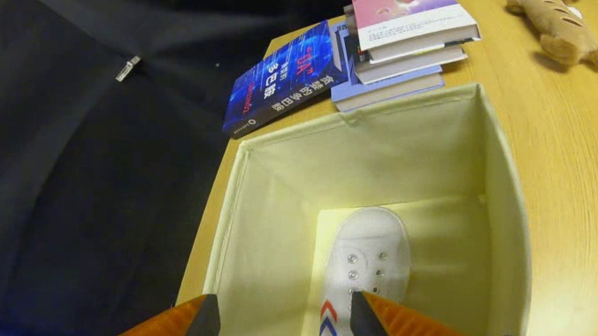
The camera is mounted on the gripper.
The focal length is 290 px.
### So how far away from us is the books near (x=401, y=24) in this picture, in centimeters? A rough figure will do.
Around 32 centimeters.

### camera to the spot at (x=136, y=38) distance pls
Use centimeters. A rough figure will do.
That's 75 centimeters.

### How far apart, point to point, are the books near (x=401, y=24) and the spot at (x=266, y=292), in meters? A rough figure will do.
It comes to 0.39 meters.

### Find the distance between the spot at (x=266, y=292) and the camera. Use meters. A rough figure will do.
Somewhere near 0.24 meters.

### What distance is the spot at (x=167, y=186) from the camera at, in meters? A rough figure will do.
Somewhere near 0.86 meters.

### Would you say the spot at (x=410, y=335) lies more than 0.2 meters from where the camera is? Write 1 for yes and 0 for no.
0

